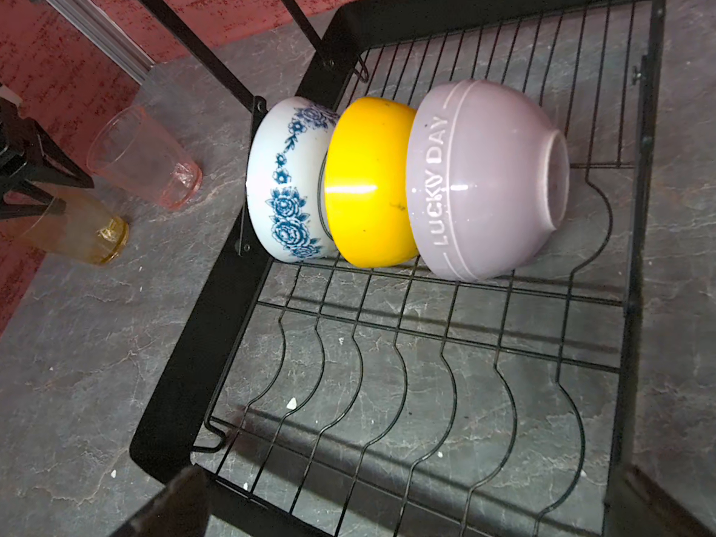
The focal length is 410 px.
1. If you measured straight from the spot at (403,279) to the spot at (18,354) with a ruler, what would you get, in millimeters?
524 mm.
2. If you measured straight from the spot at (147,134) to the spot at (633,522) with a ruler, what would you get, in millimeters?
508 mm.
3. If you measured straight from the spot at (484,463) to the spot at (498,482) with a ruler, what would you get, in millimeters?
12 mm.
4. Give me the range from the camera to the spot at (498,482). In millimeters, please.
236 mm.
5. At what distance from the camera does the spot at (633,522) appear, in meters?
0.075 m.
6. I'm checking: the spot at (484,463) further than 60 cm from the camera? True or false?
False.
